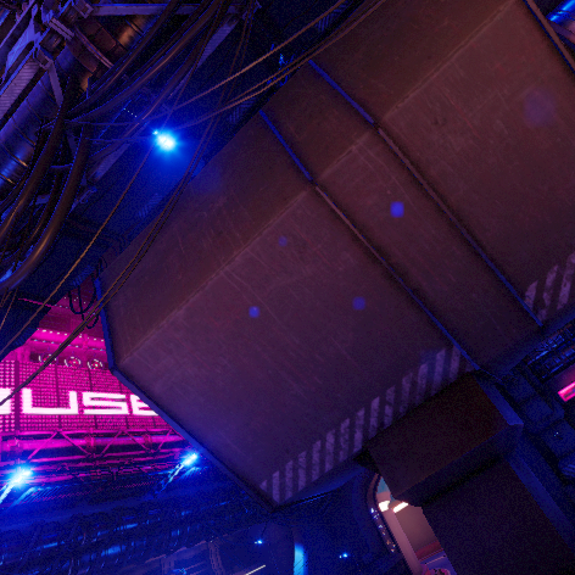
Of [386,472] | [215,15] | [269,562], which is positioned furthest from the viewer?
[269,562]

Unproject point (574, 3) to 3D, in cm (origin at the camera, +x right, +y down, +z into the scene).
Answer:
(560, -555, 692)

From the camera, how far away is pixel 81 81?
24.1 feet

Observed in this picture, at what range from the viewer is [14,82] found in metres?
6.79

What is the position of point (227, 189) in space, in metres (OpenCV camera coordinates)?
(-1.24, -2.09, 8.22)

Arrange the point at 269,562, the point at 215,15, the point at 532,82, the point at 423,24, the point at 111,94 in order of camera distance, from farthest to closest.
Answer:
1. the point at 269,562
2. the point at 111,94
3. the point at 423,24
4. the point at 532,82
5. the point at 215,15

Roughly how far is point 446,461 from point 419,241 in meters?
4.27

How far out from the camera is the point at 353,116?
6.74m

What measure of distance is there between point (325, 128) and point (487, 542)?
8166 mm

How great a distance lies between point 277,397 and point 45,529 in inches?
620

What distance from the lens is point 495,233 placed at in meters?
6.70

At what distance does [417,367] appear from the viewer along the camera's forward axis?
7.78 metres

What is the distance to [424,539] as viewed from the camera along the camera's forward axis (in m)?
68.1

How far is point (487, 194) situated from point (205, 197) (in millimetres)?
5689

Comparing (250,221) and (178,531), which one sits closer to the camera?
(250,221)

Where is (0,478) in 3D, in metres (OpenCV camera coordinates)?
(-11.23, 7.46, 16.72)

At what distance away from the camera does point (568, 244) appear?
260 inches

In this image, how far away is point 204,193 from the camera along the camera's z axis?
8.66m

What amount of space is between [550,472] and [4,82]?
3463 centimetres

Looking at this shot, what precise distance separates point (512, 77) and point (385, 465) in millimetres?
7597

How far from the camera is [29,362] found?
33329mm

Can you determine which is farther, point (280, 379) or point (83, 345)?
point (83, 345)

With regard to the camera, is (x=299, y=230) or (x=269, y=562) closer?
(x=299, y=230)
